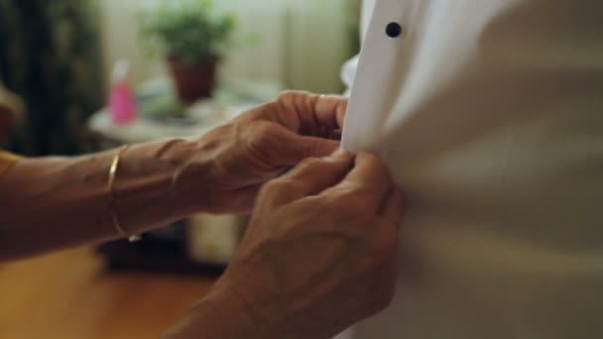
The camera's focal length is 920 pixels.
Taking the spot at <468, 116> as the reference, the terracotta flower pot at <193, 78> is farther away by 1.46 meters.
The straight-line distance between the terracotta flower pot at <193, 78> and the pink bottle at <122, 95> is 0.19 meters.
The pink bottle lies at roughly 2.35 meters from the camera.
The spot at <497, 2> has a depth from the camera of 0.91 meters.
